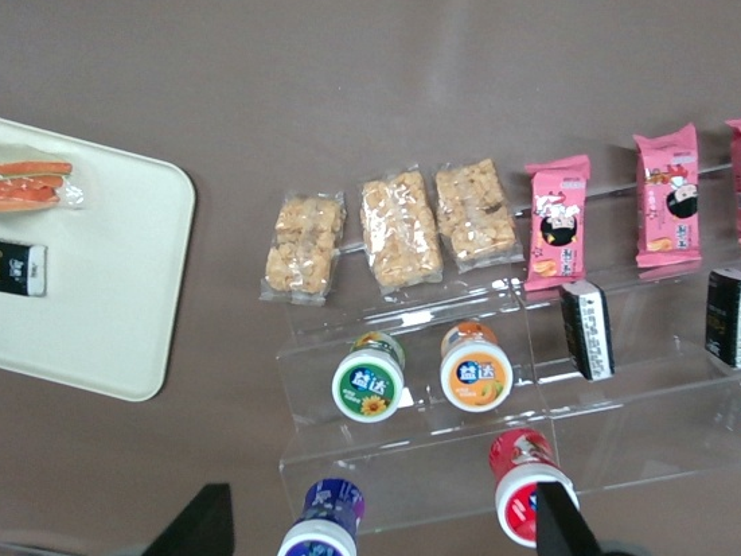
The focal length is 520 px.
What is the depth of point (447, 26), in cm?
50.6
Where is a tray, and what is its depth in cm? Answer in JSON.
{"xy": [100, 317], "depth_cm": 56.7}
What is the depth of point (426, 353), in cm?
56.7
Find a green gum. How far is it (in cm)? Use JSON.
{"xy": [369, 389], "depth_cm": 39.9}
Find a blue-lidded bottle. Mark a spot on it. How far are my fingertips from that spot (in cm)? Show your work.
Where the fingertips would meet: at (389, 487), depth ~ 15.5 cm
Blue-lidded bottle: at (318, 553), depth ~ 35.7 cm
Forward = object depth - fingertip depth = 35.7 - 15.5 = 20.2 cm
Right of the fingertips ~ -6.2 cm
Down from the fingertips ~ 11.6 cm
Straight-line distance = sqrt(forward**2 + right**2 + down**2) = sqrt(20.2**2 + (-6.2)**2 + 11.6**2) = 24.1 cm
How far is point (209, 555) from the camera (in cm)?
12.3
